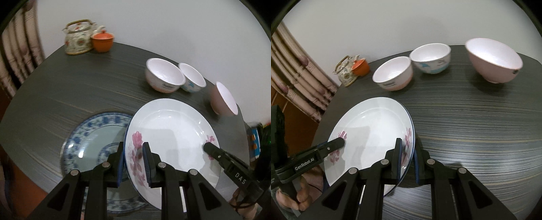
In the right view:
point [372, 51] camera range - 18 inches.
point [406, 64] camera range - 10 inches.
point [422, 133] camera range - 8 inches.
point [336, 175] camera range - 5 inches.
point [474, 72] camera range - 9 inches.
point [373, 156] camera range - 6 inches.
